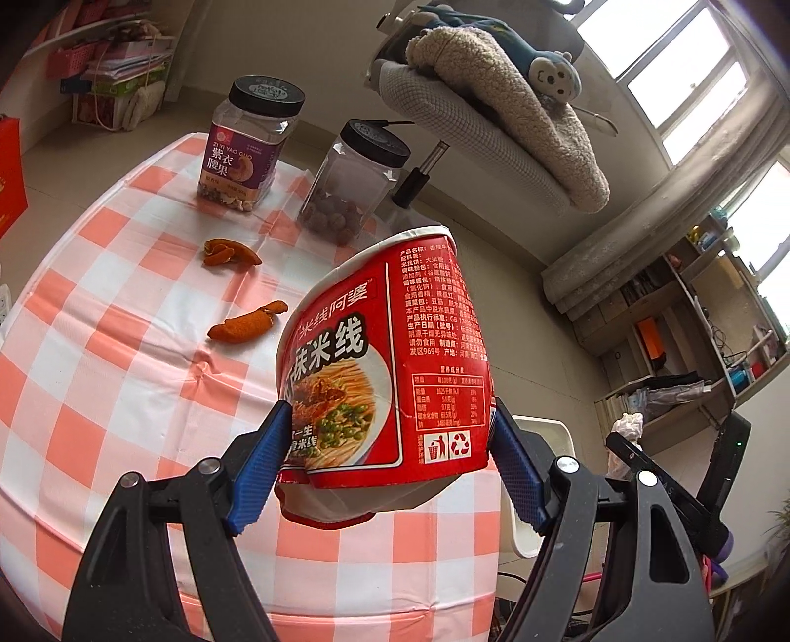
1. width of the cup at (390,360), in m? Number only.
0.074
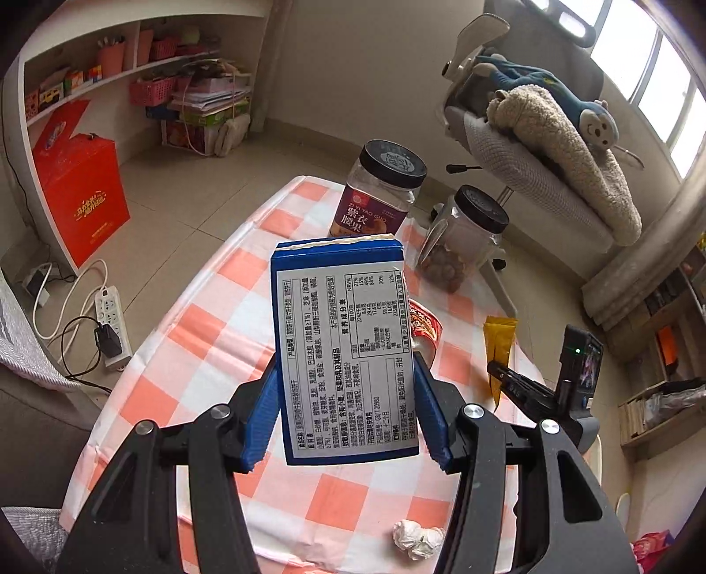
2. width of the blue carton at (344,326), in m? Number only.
0.055
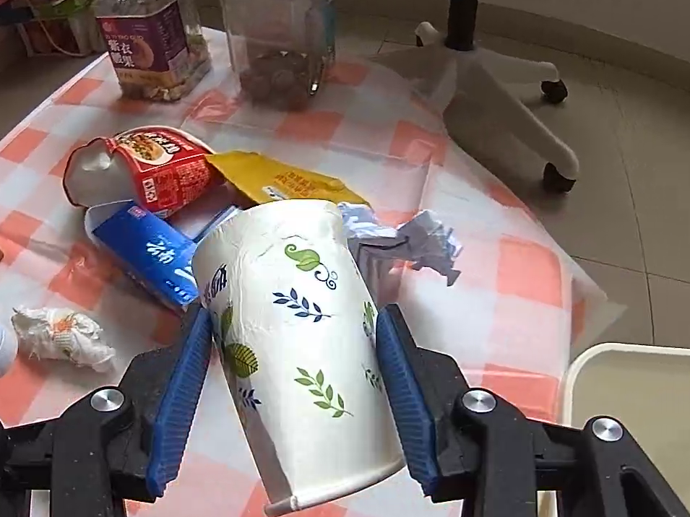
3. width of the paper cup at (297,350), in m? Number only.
0.041
